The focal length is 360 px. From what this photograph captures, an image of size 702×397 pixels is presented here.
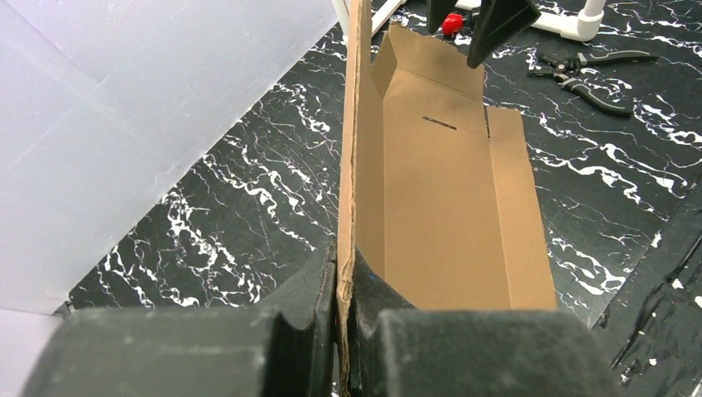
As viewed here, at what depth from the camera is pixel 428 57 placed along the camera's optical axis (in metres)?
0.49

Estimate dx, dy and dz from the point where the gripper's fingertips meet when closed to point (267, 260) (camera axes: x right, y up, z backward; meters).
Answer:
(-0.125, -0.078, -0.443)

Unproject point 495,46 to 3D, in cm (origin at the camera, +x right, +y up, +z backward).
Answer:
(16.1, 16.6, -37.9)

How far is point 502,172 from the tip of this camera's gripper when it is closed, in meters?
0.41

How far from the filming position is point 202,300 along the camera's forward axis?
23.43 inches

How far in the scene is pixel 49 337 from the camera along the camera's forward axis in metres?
0.64

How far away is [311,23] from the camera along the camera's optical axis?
776 mm

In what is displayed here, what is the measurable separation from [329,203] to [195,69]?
1.155ft

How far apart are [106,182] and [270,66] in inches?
15.34

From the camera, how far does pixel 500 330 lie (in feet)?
0.11

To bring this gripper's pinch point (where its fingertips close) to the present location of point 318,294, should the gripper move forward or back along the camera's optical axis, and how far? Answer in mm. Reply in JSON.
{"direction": "back", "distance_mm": 63}

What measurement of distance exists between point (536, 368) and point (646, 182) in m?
0.59

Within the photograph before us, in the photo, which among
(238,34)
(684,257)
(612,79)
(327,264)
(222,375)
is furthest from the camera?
(238,34)

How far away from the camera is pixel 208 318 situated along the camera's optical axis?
33mm

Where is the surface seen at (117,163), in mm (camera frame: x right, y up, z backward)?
(-409, 70, -638)

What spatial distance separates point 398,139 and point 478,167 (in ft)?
0.41

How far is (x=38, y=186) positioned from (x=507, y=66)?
0.81 metres

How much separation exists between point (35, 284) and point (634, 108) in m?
1.04

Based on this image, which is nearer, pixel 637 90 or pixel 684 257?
pixel 684 257

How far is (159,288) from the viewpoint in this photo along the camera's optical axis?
632mm

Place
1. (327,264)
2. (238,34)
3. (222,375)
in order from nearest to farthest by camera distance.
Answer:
(222,375) < (327,264) < (238,34)

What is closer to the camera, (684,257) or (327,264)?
(327,264)

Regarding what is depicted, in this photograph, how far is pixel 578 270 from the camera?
45.1 cm

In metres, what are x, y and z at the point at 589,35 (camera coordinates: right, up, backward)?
(0.398, 0.271, -0.575)

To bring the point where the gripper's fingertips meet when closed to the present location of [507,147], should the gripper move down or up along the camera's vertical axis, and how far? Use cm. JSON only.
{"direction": "up", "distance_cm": 9.6}

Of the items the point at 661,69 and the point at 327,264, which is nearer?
the point at 327,264

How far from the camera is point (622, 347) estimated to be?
0.41 meters
